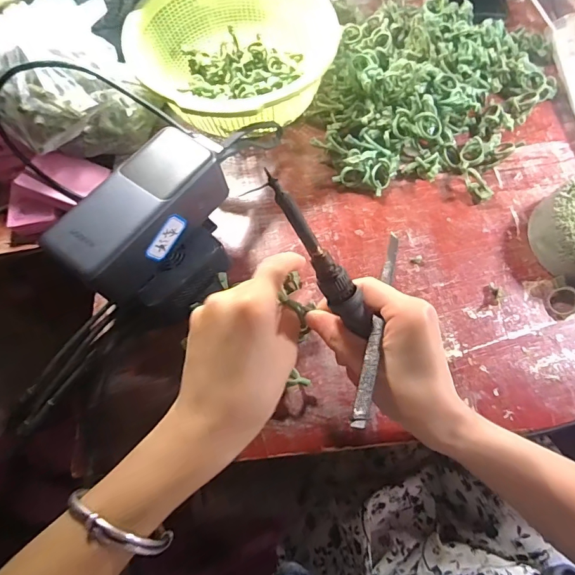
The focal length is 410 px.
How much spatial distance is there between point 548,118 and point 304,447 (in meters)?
0.426

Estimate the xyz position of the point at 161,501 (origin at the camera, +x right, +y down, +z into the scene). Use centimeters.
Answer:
(-6.4, 11.1, 22.4)

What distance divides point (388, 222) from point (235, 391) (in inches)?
9.40

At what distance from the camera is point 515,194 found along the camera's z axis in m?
0.392

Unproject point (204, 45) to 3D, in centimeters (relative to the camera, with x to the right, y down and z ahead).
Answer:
(-8.8, -26.4, 46.2)

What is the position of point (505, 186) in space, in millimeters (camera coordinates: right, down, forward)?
(222, -103, 396)

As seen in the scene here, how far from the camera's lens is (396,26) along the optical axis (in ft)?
1.482

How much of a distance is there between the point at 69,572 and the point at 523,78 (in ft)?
1.813

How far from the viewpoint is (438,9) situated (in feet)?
1.459

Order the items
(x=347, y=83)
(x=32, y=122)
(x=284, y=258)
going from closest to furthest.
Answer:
(x=284, y=258) < (x=32, y=122) < (x=347, y=83)

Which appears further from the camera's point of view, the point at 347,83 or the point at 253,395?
the point at 347,83

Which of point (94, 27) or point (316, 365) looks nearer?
point (316, 365)

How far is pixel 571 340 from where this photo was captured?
1.079 ft

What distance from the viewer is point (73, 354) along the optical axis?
364mm

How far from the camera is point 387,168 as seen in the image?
0.401 m

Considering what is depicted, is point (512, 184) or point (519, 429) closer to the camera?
point (519, 429)

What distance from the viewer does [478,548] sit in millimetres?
393

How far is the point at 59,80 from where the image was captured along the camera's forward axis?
380mm

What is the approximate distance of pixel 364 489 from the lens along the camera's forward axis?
427 millimetres

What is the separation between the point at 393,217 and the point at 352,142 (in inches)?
3.51

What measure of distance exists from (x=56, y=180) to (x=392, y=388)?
0.374m

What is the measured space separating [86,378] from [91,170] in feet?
0.705

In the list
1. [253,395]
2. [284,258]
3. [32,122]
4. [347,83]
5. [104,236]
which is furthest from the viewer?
[347,83]
